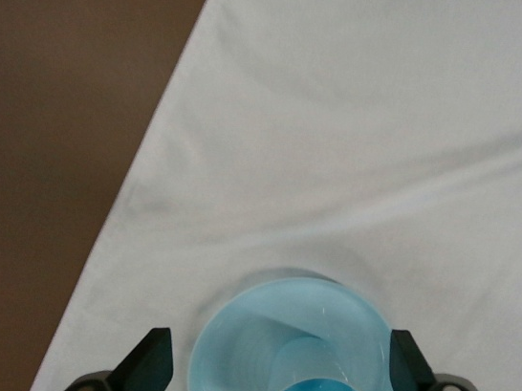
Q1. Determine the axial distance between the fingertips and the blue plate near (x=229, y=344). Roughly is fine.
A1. approx. 15 cm

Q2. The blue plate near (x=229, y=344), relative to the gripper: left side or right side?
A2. left

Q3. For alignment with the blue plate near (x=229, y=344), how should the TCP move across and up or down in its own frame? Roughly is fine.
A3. 5 cm to the left / 7 cm down

